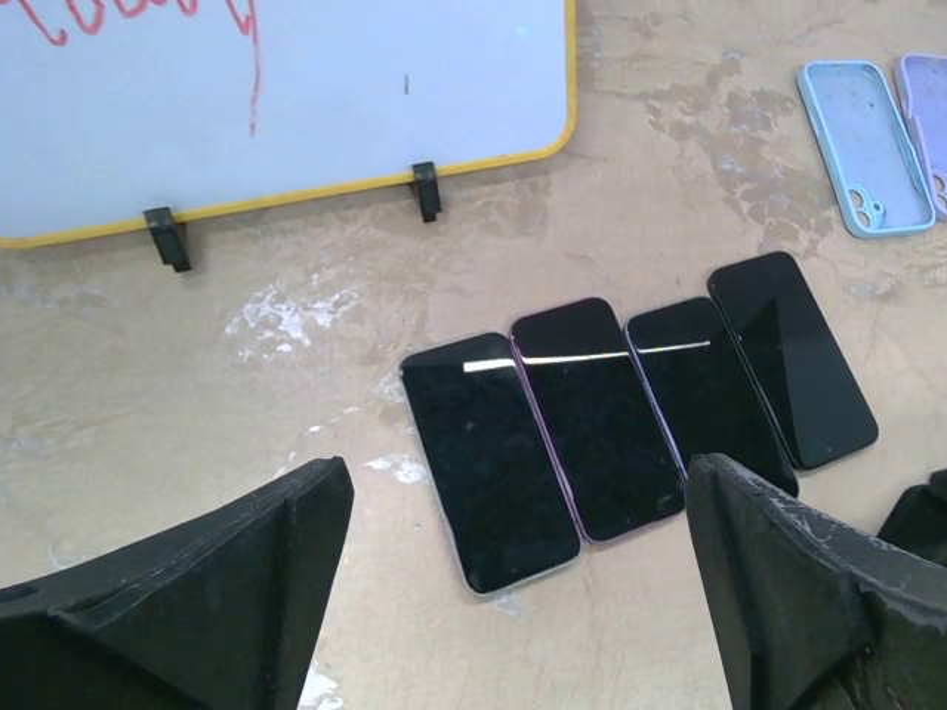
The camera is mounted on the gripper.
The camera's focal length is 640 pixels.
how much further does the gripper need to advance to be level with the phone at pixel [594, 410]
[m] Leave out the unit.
0.160

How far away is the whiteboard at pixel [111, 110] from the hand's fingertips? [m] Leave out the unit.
0.315

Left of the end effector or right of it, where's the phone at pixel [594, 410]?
right

